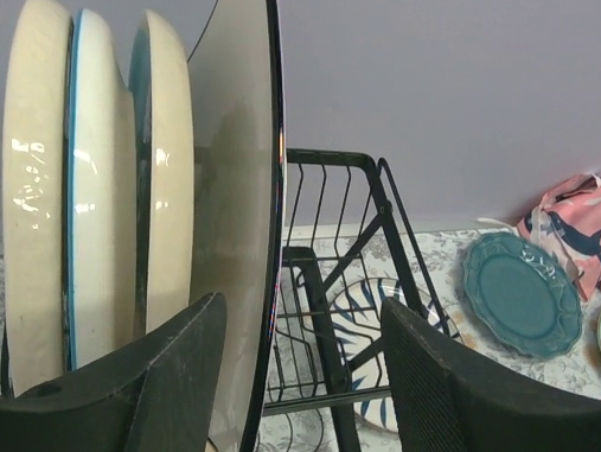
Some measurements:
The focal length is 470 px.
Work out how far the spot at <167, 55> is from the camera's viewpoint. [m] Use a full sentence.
In camera coordinates, the spot at <167, 55> has a depth of 0.189 m.
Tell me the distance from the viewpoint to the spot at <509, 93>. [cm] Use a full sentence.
The spot at <509, 93> has a depth from the camera of 53.7 cm.
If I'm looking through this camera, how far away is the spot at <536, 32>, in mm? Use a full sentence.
The distance from the camera to the spot at <536, 32> is 468 mm.
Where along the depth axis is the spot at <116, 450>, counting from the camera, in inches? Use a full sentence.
The camera is separated from the spot at <116, 450> by 2.7 in.
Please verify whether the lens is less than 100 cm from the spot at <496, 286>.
yep
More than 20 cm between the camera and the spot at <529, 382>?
nope
